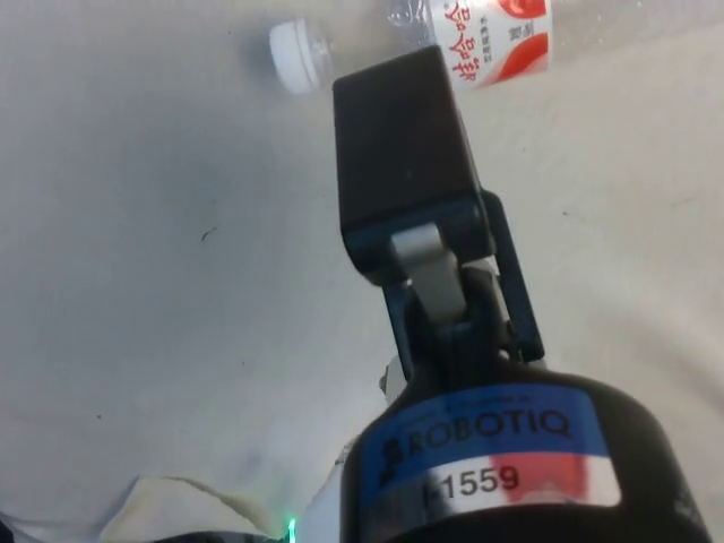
<question>For this image, determine the depth of the white cap. It may not be in the frame, in which case answer "N/A".</question>
<answer>12.3 in</answer>
<question>In this image, is the surface at (11, 167) over 20 in away from the camera? Write 1 for yes and 0 for no.</question>
<answer>0</answer>
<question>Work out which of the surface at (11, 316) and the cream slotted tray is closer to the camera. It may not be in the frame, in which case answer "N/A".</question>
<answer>N/A</answer>
